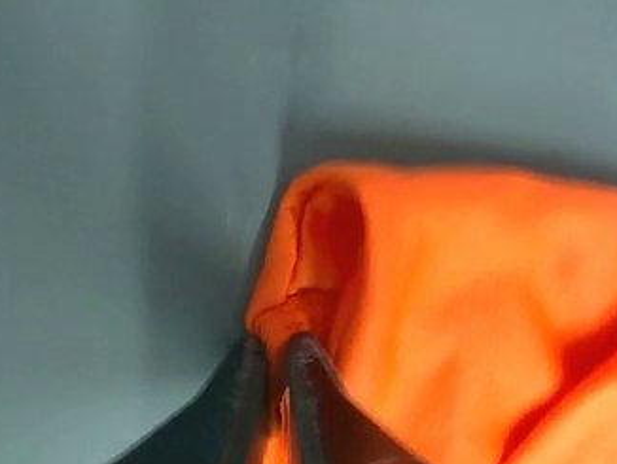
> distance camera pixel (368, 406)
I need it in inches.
6.0
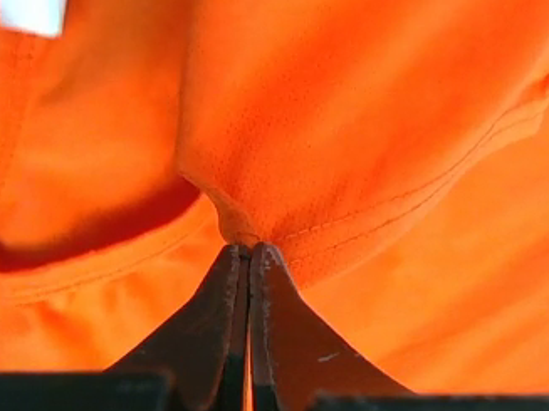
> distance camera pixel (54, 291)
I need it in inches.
8.4
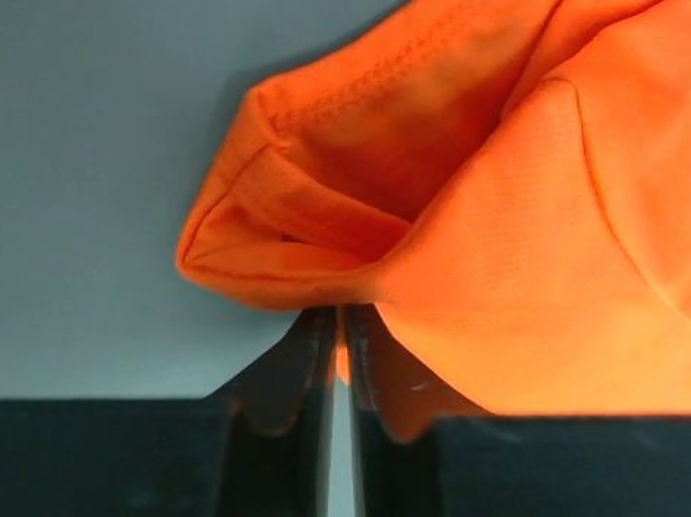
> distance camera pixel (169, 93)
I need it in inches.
4.3
